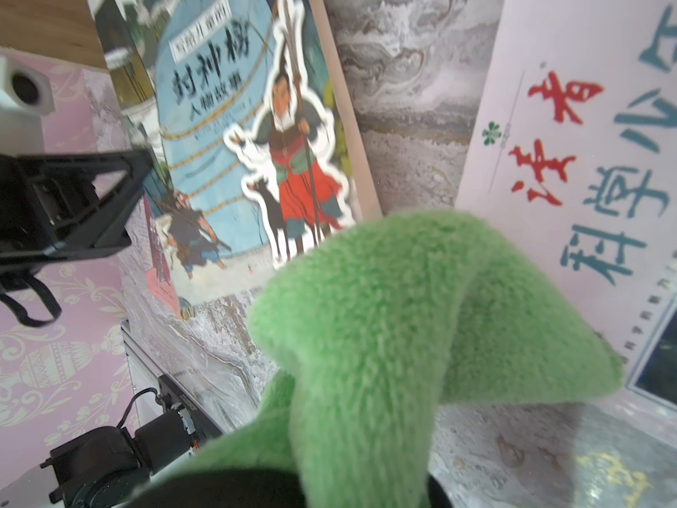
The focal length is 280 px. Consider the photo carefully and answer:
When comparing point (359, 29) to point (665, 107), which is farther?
point (359, 29)

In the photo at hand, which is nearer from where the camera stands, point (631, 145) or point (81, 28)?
point (631, 145)

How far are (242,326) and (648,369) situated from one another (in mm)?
290

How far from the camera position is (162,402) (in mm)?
479

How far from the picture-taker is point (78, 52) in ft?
1.028

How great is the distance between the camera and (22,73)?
0.742 ft

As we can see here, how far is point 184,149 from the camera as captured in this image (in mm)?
208

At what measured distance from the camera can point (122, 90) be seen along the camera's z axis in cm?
22.5

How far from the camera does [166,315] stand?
427 millimetres

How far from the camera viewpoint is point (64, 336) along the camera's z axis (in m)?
0.557

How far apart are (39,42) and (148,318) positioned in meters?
0.359

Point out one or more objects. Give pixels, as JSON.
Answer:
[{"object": "green cloth", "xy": [402, 329]}]

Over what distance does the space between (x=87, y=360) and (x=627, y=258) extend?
818 mm

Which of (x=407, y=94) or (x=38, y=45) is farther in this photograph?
(x=38, y=45)

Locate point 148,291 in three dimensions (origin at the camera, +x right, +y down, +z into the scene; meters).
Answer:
(-0.298, 0.055, 0.454)

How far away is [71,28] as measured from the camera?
0.307 metres

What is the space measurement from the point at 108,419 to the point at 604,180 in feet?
2.950

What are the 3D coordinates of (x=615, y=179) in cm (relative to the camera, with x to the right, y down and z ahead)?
(10.7, -2.7, 10.7)
